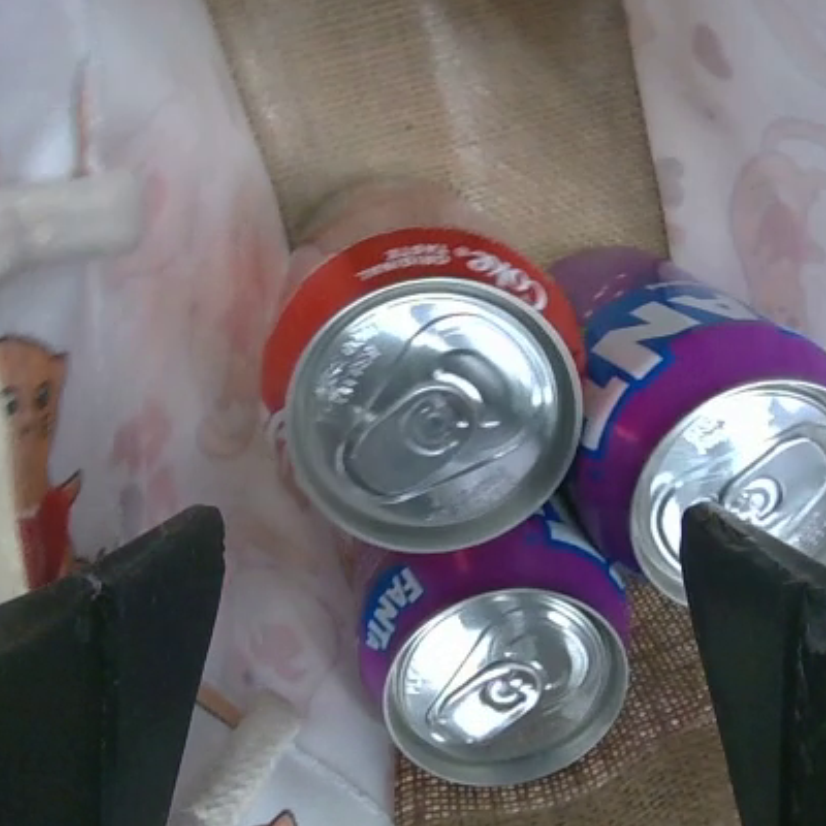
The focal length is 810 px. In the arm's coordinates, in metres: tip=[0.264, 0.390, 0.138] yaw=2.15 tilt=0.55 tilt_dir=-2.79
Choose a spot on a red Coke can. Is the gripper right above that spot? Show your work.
Red Coke can: at (428, 409)
Spot straight below the gripper: (449, 510)
Gap right in the picture ~ -0.004 m
Gap up in the picture ~ 0.021 m
Picture right, in the arm's axes = (cos(yaw), sin(yaw)) = (cos(2.15), sin(2.15)) = (-0.547, 0.837)
Picture up, in the arm's axes = (-sin(yaw), cos(yaw)) = (-0.837, -0.547)
Move = gap right * picture right + gap up * picture up = -0.004 * (-0.547, 0.837) + 0.021 * (-0.837, -0.547) = (-0.015, -0.015) m
Goal = tip + move = (0.264, 0.390) + (-0.015, -0.015) = (0.249, 0.375) m
Distance to move = sqrt((-0.015)**2 + (-0.015)**2) = 0.021 m
Lined up (within 0.02 m)? 0.021 >= 0.02, so no
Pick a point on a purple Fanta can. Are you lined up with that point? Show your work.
Purple Fanta can: at (496, 680)
Spot straight below the gripper: (449, 510)
Gap right in the picture ~ 0.009 m
Gap up in the picture ~ -0.041 m
Picture right, in the arm's axes = (cos(yaw), sin(yaw)) = (cos(2.15), sin(2.15)) = (-0.547, 0.837)
Picture up, in the arm's axes = (-sin(yaw), cos(yaw)) = (-0.837, -0.547)
Move = gap right * picture right + gap up * picture up = 0.009 * (-0.547, 0.837) + (-0.041) * (-0.837, -0.547) = (0.029, 0.030) m
Goal = tip + move = (0.264, 0.390) + (0.029, 0.030) = (0.293, 0.420) m
Distance to move = sqrt(0.029**2 + 0.030**2) = 0.042 m
Lined up (within 0.02 m)? 0.042 >= 0.02, so no
